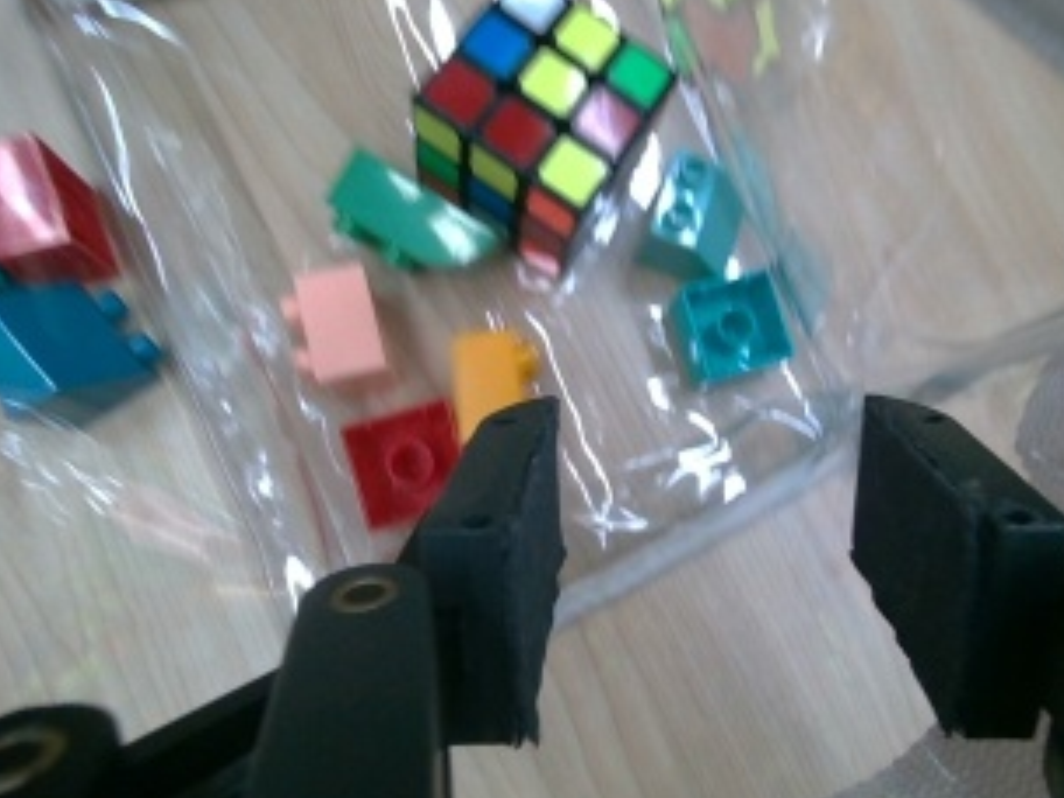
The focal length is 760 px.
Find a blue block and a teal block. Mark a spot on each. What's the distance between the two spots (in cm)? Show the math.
Blue block: pixel (726, 327), depth ≈ 25.5 cm
Teal block: pixel (694, 204), depth ≈ 24.4 cm
Difference across the image ≈ 4.0 cm
Depth difference = 25.5 - 24.4 = 1.1 cm
Straight-line distance = √(difference across the image² + depth difference²) = √(4.0² + 1.1²) = 4.1 cm
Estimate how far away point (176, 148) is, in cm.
24.0
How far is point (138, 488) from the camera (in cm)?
22.3
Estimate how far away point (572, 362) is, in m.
0.258
